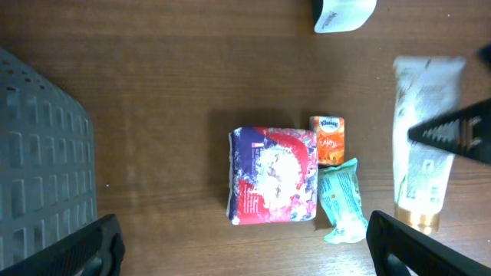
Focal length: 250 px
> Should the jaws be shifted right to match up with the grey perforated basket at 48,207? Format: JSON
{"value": false}
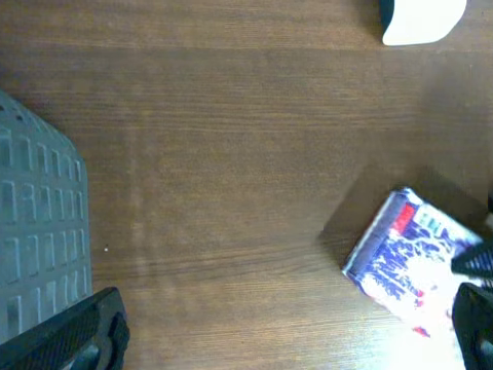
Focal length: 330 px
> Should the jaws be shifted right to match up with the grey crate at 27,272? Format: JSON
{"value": false}
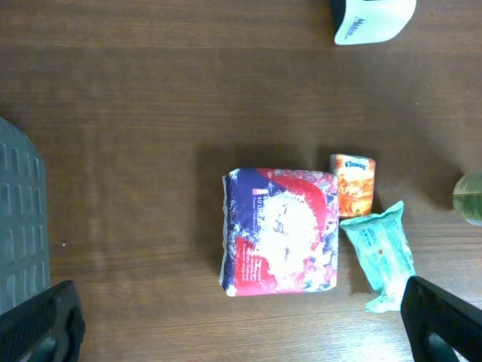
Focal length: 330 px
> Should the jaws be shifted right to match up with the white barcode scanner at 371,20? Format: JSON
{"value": true}
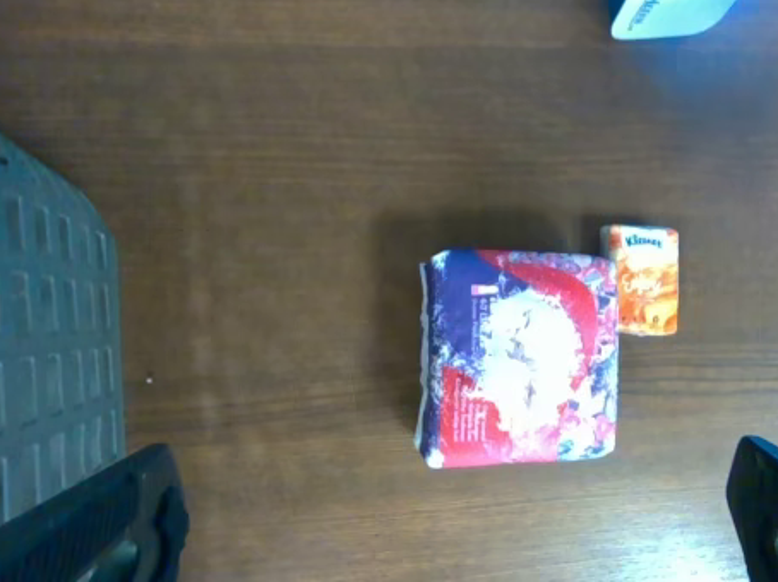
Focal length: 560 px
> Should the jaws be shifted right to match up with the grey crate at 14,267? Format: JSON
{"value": false}
